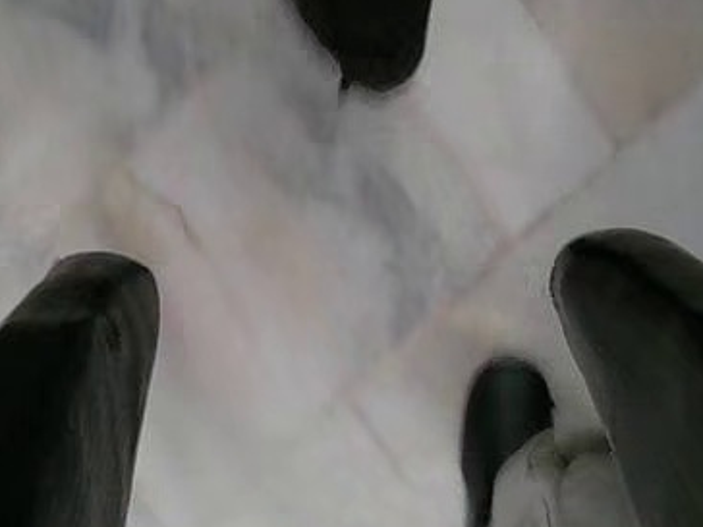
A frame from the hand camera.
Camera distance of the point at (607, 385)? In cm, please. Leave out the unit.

9.4

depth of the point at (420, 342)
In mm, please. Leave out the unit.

635

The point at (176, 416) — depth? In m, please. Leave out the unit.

0.647

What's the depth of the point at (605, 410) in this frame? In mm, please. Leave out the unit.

96

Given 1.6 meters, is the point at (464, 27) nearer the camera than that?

Yes

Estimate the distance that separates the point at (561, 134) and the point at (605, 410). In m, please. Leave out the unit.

0.563

